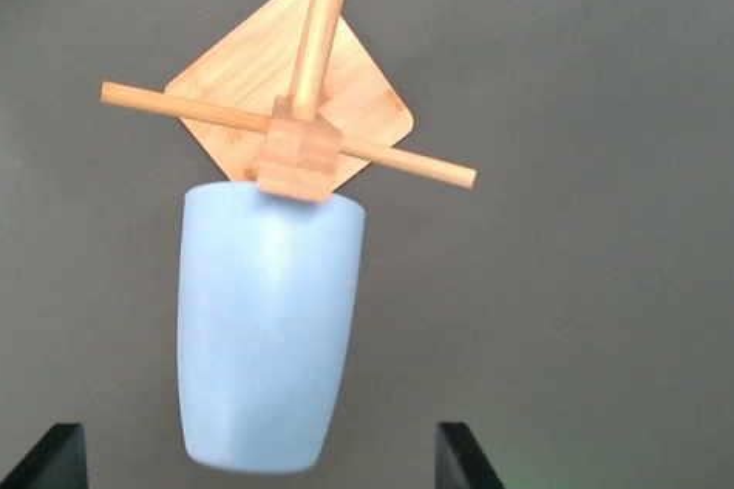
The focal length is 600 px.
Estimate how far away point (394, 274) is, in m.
0.565
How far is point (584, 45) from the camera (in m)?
0.518
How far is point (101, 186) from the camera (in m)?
0.540
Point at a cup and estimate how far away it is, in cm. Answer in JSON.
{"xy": [269, 260], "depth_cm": 22.1}
